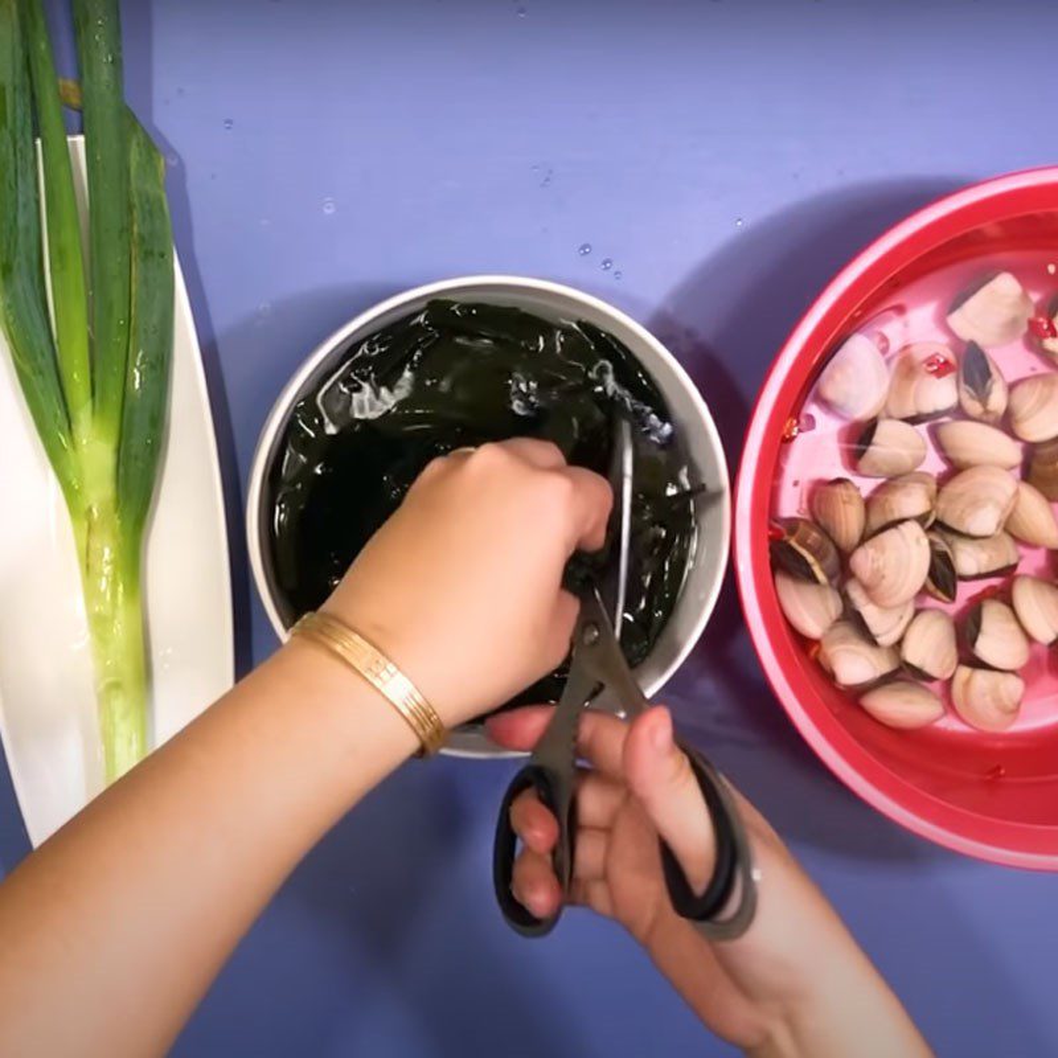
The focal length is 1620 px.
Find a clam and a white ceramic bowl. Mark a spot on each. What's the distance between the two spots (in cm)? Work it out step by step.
Clam: at (893, 564), depth ≈ 74.8 cm
White ceramic bowl: at (556, 311), depth ≈ 68.3 cm
Difference in the image plane ≈ 19.1 cm
Depth difference = 74.8 − 68.3 = 6.5 cm
Straight-line distance = √(difference in the image plane² + depth difference²) = √(19.1² + 6.5²) = 20.2 cm
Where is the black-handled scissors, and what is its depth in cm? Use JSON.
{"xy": [564, 765], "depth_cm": 64.5}
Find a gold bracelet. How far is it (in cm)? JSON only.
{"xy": [377, 676], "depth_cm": 56.3}
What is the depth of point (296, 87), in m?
0.730
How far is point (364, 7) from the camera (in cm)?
72.4
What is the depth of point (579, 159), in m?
0.738
